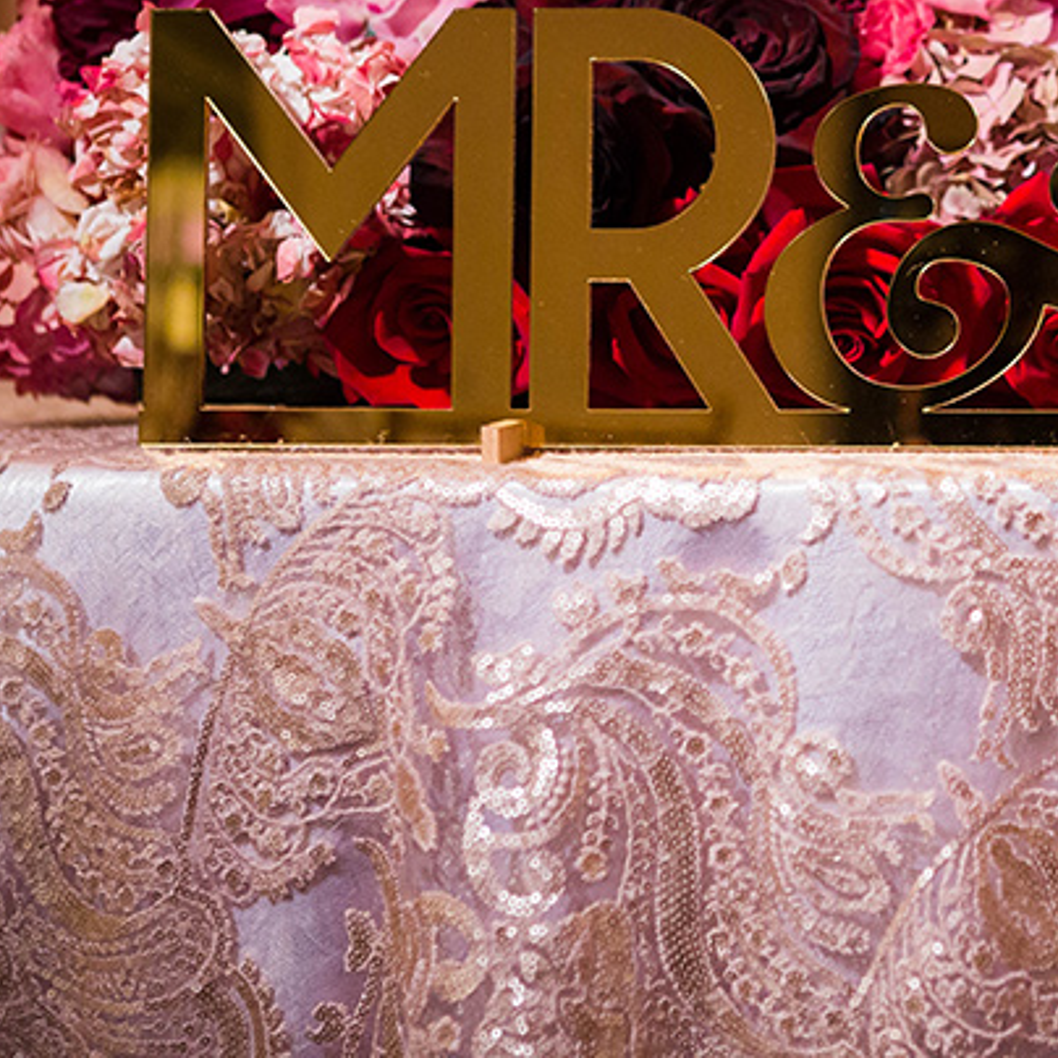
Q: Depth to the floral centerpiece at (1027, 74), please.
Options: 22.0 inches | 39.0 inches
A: 39.0 inches
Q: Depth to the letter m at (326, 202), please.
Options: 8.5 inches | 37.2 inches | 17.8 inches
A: 37.2 inches
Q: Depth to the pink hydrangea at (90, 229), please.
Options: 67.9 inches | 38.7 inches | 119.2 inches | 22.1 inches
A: 38.7 inches
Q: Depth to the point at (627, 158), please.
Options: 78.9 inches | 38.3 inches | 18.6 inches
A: 38.3 inches
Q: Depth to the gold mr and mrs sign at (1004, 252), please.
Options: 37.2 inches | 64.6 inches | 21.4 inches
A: 37.2 inches
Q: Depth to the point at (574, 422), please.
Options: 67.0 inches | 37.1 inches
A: 37.1 inches
